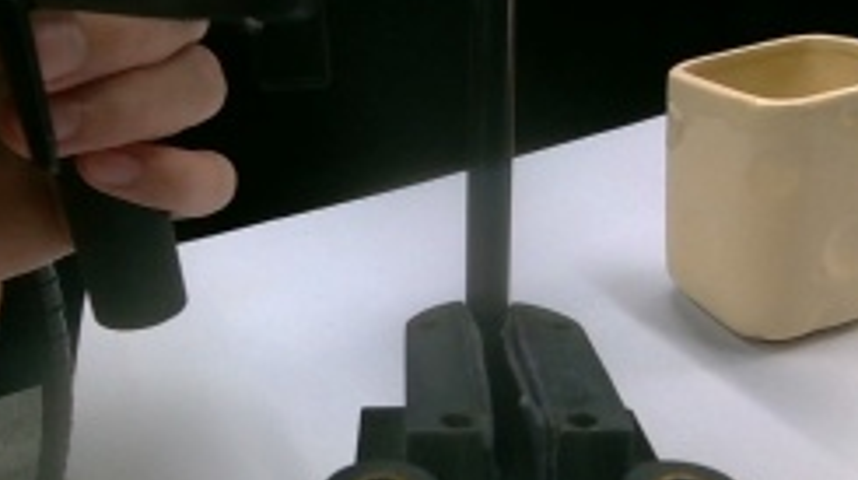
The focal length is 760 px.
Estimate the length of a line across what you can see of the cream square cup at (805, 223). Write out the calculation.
Actual size ≈ 13.4 cm
Opposite edges: (805, 36), (805, 331)
Size in the image = 331 - 36 = 295 px
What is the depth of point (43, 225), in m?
0.219
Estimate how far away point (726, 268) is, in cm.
32.6
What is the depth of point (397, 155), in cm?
86.4
